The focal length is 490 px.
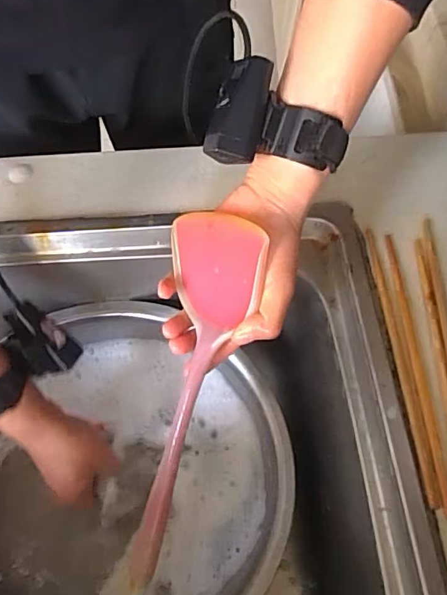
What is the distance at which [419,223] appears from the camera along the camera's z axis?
470 millimetres

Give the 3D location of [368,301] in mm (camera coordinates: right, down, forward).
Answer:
(121, 3, 426)

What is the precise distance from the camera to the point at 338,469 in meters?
0.427

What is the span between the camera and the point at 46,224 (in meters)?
0.447

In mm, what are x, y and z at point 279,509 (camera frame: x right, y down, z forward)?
(49, 190, 441)

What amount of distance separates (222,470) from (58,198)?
319mm

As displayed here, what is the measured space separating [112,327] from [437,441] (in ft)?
1.229

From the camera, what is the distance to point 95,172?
0.478m

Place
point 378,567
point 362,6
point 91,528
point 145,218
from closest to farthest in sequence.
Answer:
point 362,6
point 378,567
point 145,218
point 91,528

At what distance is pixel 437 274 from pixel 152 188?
272 millimetres

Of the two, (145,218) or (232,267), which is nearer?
(232,267)

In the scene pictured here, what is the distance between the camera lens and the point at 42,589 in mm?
454

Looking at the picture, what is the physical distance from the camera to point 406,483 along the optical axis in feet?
1.183

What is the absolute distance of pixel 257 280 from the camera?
1.141ft

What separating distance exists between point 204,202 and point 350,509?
29.8 centimetres

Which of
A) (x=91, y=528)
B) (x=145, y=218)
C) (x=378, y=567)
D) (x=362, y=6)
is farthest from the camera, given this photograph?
(x=91, y=528)

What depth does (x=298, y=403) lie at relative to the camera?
1.733ft

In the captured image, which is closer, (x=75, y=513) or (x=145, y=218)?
(x=145, y=218)

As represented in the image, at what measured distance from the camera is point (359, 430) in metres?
0.397

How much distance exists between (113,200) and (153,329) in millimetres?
203

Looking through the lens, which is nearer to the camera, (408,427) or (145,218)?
(408,427)

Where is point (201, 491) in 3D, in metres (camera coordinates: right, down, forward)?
(-0.023, 0.202, 0.509)

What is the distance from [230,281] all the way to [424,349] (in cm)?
17.2
